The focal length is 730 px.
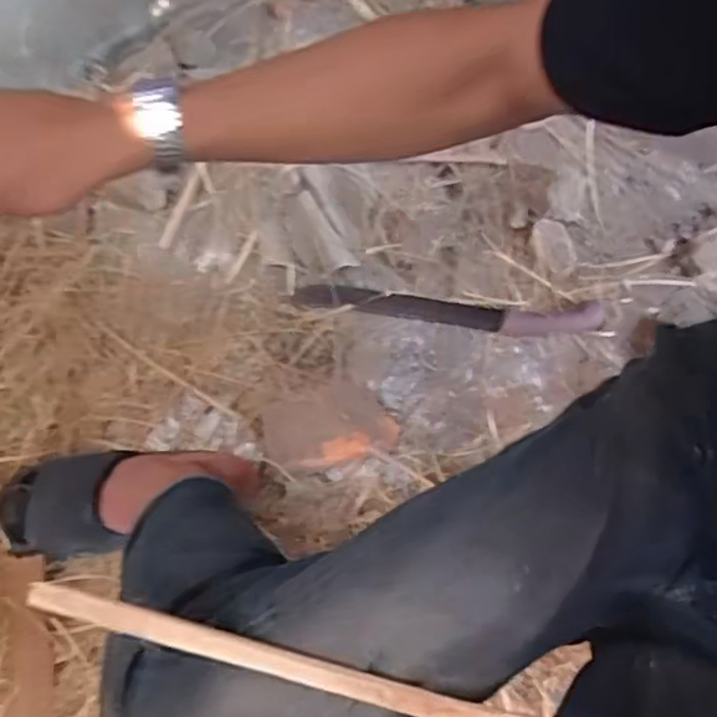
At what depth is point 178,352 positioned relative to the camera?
94.9 centimetres

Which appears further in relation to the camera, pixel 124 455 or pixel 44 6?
pixel 44 6

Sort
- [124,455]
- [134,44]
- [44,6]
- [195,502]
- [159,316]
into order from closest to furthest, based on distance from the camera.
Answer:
[195,502]
[124,455]
[159,316]
[44,6]
[134,44]

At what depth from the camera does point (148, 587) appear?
17.93 inches

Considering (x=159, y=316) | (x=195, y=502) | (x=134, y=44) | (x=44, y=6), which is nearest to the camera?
(x=195, y=502)

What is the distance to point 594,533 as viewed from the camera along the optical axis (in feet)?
1.333

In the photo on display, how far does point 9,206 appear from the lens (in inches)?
18.56

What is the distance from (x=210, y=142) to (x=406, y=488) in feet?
1.654

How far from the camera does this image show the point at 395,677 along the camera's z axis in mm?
366

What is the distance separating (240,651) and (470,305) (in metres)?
0.650

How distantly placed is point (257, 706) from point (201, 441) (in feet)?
1.909

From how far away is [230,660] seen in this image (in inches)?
14.39

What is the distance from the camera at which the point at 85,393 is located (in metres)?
0.948

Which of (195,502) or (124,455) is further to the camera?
(124,455)

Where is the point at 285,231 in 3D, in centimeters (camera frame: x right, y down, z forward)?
(-9.9, -17.5, 102.2)

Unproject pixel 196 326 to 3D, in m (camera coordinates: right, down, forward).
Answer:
(-0.211, -0.042, 0.983)

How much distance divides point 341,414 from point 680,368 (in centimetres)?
46.7

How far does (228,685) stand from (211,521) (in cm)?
21.3

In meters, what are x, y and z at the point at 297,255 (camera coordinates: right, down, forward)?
(-0.081, -0.140, 1.008)

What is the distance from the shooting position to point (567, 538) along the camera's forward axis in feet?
1.333

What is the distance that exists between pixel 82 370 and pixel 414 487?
1.496 ft

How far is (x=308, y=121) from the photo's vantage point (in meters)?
0.466

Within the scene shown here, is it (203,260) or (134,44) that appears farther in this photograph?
(134,44)
